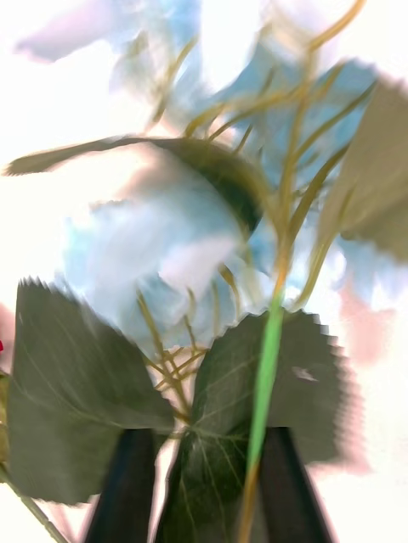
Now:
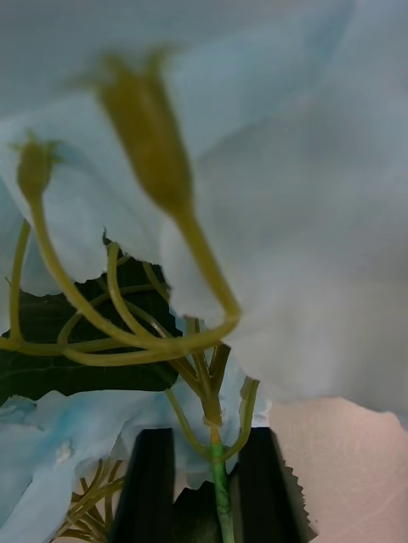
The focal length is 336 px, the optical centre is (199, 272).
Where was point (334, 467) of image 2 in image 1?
out of view
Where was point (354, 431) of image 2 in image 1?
out of view
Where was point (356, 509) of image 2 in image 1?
out of view
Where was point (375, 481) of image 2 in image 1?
out of view
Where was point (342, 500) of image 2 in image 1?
out of view
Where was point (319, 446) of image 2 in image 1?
out of view
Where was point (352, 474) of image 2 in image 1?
out of view
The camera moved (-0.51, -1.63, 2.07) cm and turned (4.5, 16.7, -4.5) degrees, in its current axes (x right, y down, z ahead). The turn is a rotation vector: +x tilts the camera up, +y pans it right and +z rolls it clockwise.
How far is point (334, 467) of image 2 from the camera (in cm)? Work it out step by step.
Match in image 1: out of view, so can't triangulate
Estimated depth ≈ 14.5 cm
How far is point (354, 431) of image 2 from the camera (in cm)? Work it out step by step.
Match in image 1: out of view, so can't triangulate
Estimated depth ≈ 14.3 cm
